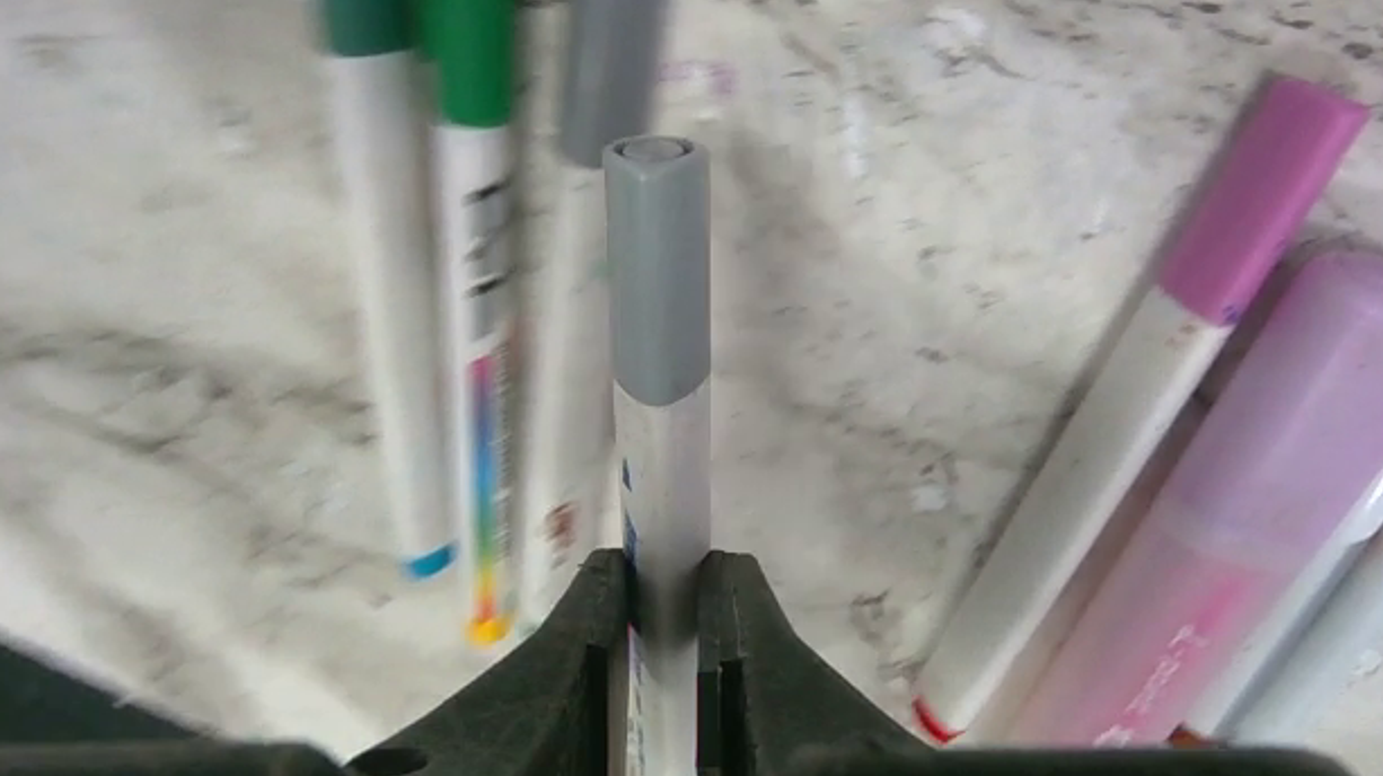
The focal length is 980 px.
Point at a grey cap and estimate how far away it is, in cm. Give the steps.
Position in the image: (655, 165)
Edge pixels: (657, 136), (657, 404)
Span in the image = 404 - 136 = 268 px
Physical span: about 3.1 cm
Distance from the camera = focal length * physical span / span in the image = 980 * 3.1 / 268 = 11.3 cm
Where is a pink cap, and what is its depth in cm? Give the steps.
Position in the image: (1293, 138)
Edge pixels: (1216, 169), (1300, 222)
Span in the image = sqrt((1300 - 1216)^2 + (222 - 169)^2) = 99 px
Physical span: about 1.2 cm
Distance from the camera = focal length * physical span / span in the image = 980 * 1.2 / 99 = 11.9 cm
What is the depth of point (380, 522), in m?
0.189
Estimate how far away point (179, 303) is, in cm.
16.9
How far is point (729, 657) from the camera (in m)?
0.099
